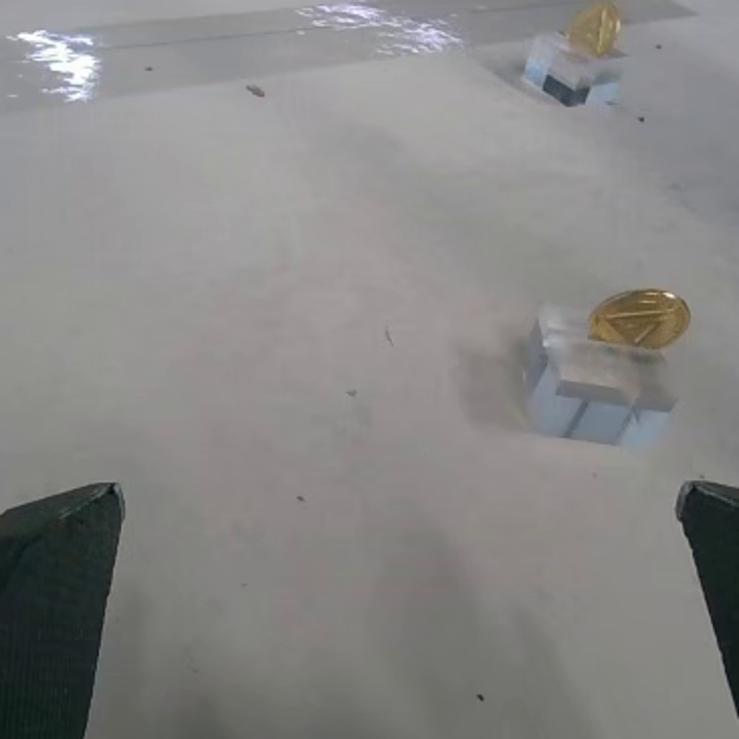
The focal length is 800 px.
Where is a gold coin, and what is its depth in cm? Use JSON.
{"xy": [645, 320], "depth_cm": 18.8}
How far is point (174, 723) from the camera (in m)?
0.126
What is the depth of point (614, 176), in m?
0.290
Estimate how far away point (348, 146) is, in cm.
27.1
